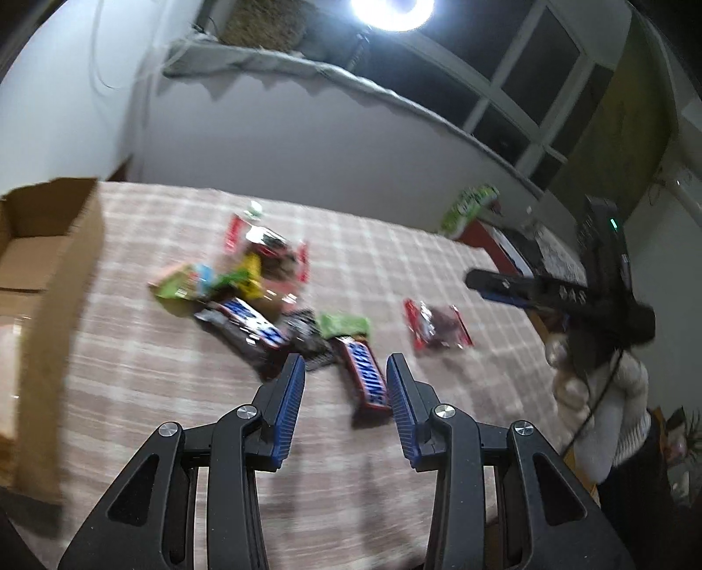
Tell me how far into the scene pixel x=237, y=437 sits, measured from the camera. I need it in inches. 2.5 inches
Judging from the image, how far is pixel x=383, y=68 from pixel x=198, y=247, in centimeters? 144.1 centimeters
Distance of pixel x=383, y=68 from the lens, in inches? 41.5 inches
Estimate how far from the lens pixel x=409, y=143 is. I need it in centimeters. 72.1 centimeters
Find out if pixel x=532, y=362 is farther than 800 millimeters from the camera no
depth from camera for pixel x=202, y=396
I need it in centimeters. 15.0 centimeters
